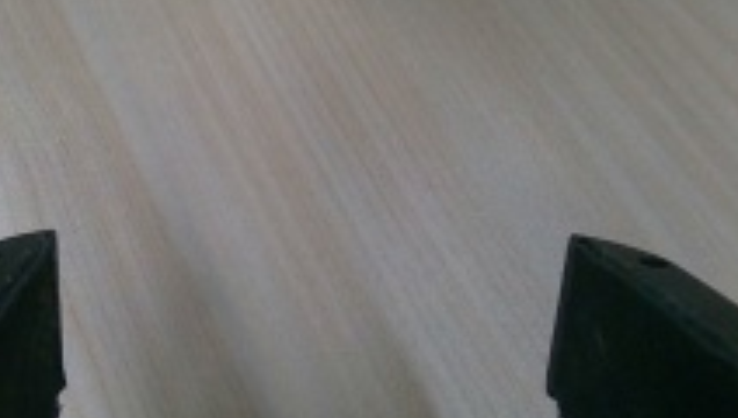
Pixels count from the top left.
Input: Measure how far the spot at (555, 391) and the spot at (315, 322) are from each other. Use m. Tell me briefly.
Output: Close to 0.052 meters.
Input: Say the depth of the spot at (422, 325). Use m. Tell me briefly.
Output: Roughly 0.144 meters.
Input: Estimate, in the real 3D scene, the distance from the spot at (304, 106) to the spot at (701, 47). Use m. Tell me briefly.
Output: 0.084 meters or so.
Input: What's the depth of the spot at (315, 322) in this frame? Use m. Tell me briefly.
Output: 0.141 meters from the camera.
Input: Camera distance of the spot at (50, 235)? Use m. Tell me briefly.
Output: Maybe 0.091 meters.
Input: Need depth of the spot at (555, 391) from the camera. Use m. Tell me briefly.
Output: Estimated at 0.101 meters.
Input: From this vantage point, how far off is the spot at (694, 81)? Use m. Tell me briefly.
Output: Around 0.169 meters.
